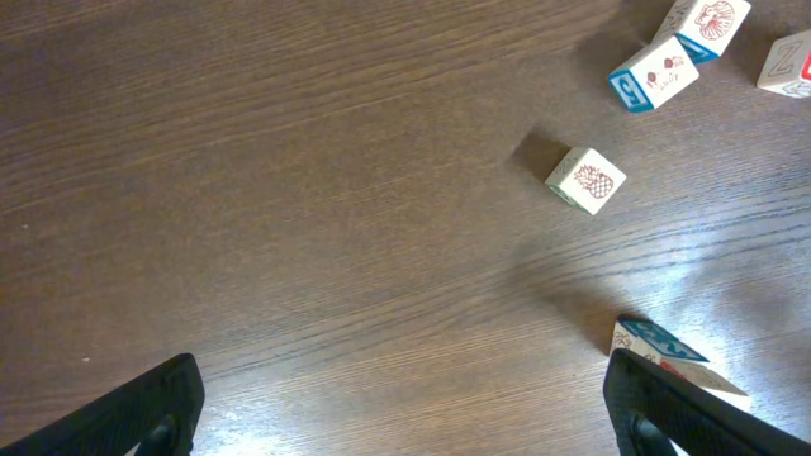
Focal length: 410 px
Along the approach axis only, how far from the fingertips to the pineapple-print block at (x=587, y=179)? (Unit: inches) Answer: Approx. 6.6 in.
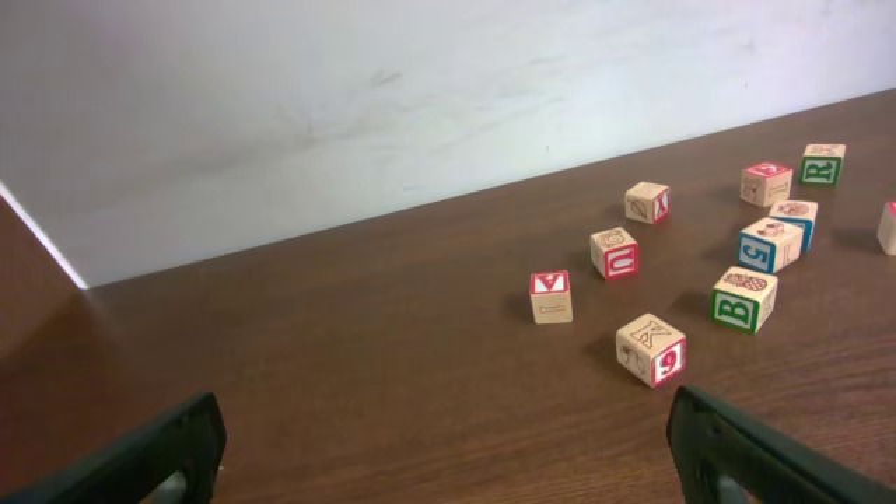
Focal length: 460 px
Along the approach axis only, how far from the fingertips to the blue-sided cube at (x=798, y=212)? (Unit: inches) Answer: Approx. 10.6 in.
